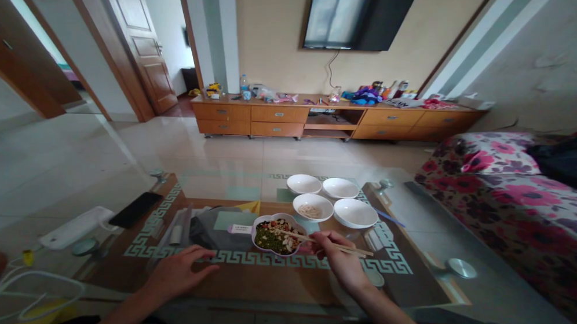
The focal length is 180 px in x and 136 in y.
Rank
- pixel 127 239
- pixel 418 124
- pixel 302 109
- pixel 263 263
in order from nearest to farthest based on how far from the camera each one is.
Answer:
pixel 263 263
pixel 127 239
pixel 302 109
pixel 418 124

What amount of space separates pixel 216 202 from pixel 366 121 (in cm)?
169.5

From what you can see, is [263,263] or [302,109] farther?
[302,109]

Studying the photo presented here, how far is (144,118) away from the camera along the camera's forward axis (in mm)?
2233

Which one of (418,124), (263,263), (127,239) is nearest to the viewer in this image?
(263,263)

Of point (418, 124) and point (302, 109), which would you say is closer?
point (302, 109)

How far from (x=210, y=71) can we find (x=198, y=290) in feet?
6.96

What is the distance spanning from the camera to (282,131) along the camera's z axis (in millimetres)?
1888

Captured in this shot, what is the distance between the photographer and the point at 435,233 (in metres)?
1.22

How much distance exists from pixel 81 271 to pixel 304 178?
28.38 inches

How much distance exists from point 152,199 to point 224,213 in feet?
0.81

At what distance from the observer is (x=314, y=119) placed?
186.1 centimetres

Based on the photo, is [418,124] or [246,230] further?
[418,124]

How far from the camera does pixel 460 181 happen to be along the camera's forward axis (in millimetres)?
1138

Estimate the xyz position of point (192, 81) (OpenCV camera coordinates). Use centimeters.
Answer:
(-205.6, -226.7, 369.0)

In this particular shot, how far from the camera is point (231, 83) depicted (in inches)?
70.17

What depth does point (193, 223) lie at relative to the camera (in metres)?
0.68

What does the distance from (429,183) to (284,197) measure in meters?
1.15

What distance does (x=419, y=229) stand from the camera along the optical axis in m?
1.24

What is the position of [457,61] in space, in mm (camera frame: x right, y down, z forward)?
(1495, -1202, 2004)

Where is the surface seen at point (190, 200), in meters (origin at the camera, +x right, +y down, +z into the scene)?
(-0.568, 0.299, 0.947)

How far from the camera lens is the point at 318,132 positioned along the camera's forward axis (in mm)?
2011

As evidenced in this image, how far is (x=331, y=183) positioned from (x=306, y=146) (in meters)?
1.43
